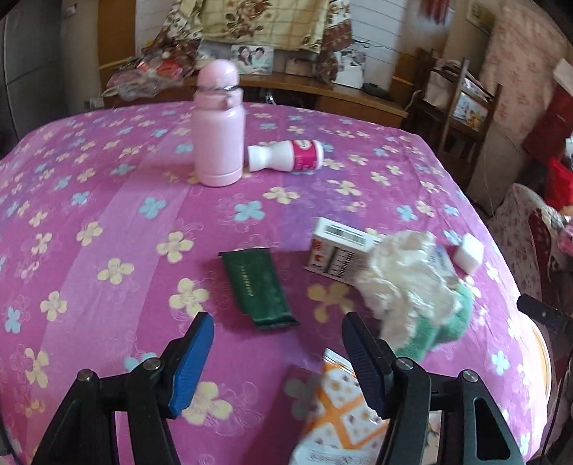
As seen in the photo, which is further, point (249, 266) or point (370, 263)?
point (249, 266)

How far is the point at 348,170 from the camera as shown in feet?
1.332

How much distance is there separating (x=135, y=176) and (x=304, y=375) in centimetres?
35.6

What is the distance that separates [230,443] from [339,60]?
163.2cm

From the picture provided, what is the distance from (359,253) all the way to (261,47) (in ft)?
4.843

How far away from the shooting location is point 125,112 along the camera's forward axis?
1.804 feet

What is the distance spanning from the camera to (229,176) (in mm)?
313

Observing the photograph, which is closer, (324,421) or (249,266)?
(324,421)

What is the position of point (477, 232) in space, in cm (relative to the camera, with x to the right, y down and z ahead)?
(37.0, -0.9, 36.2)

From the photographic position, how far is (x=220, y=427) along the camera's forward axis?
0.129 metres

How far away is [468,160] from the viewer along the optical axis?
3.964 feet

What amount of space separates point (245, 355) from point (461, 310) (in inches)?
7.86

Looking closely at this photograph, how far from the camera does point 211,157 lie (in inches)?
11.26

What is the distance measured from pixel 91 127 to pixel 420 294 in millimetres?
794

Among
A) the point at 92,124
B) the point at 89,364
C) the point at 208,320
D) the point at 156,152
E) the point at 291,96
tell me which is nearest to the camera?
the point at 208,320

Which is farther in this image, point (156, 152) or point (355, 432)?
point (156, 152)

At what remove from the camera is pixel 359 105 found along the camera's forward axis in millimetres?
1213

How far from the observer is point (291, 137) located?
471mm

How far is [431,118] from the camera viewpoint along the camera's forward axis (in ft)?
3.808

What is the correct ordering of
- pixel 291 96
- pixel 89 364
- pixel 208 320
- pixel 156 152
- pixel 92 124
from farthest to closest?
pixel 291 96, pixel 92 124, pixel 156 152, pixel 89 364, pixel 208 320

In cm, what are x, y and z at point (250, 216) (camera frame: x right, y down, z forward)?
(-4.2, -1.9, 28.7)

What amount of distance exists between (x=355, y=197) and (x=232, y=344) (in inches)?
10.50

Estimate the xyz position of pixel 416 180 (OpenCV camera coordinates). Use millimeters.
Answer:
(265, -111, 439)
